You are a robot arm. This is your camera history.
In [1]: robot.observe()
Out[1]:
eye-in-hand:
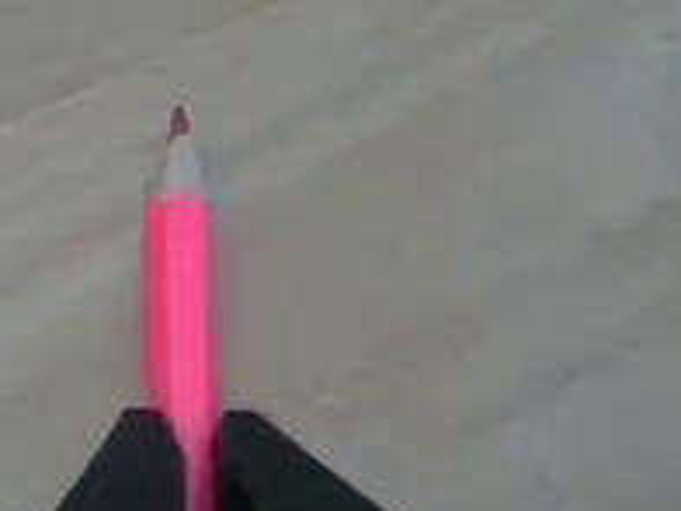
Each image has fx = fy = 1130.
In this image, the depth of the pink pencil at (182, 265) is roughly 118 millimeters.
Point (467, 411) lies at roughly 123 millimeters from the camera.
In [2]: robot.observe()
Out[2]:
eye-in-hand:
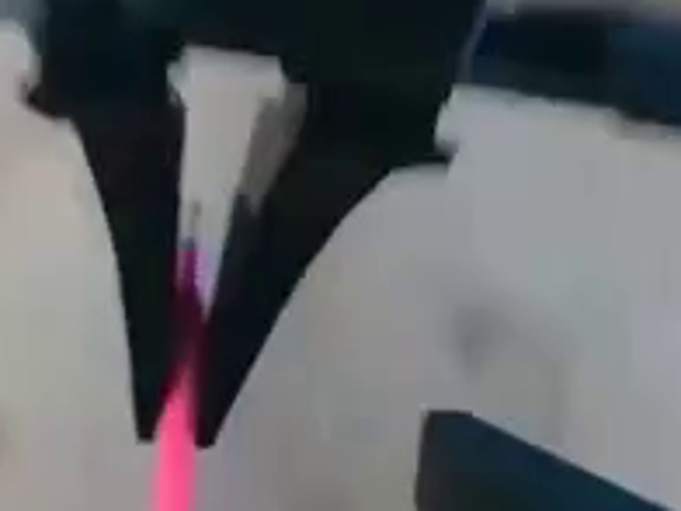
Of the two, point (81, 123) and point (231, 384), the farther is point (231, 384).
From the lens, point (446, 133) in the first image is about 139 millimeters away.
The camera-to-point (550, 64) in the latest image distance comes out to 202 millimeters.
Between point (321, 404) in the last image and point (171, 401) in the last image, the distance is 95 millimeters.
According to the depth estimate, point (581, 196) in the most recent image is 380 millimeters from the camera.
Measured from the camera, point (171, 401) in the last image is 220 millimeters away.
